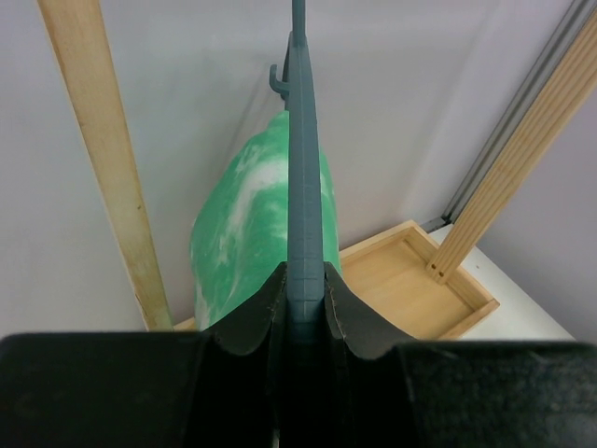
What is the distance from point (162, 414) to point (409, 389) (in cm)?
2.2

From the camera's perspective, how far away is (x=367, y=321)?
3.52 inches

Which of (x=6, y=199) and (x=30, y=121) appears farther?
(x=6, y=199)

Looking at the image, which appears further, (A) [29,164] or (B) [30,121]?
(A) [29,164]

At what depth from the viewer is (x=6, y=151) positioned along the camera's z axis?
286mm

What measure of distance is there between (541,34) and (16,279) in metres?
0.804

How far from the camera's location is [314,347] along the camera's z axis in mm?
102

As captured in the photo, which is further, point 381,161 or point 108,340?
point 381,161

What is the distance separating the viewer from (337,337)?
0.252ft

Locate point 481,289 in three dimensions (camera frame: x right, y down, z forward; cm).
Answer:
(33.4, 12.2, 67.7)

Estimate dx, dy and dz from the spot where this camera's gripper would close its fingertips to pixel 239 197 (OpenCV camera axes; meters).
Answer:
(-0.048, -0.039, 0.119)

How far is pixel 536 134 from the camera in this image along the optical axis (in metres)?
0.488

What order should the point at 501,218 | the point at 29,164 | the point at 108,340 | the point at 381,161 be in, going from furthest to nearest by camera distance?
the point at 501,218
the point at 381,161
the point at 29,164
the point at 108,340

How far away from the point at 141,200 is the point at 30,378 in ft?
0.527

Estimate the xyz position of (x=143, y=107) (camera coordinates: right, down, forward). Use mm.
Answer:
(-142, -104, 321)

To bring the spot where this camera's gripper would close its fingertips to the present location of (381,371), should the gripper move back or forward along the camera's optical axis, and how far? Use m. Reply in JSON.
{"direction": "back", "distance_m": 0.108}

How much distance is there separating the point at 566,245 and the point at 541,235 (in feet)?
0.156

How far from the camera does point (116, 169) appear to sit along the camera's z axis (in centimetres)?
16.0

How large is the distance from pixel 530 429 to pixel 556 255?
0.849 m

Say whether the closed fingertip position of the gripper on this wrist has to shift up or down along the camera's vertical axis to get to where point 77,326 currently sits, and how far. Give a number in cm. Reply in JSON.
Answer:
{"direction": "down", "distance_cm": 11.2}

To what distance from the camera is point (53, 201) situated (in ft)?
1.101

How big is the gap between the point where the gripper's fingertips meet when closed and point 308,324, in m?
0.045

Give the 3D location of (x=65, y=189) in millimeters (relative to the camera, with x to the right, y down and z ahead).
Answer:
(-220, -32, 334)

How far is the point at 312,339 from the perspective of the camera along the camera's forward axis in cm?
10.3

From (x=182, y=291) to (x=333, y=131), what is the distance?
0.318m

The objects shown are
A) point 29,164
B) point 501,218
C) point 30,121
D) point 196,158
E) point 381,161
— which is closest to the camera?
point 30,121

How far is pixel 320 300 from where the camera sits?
4.32 inches
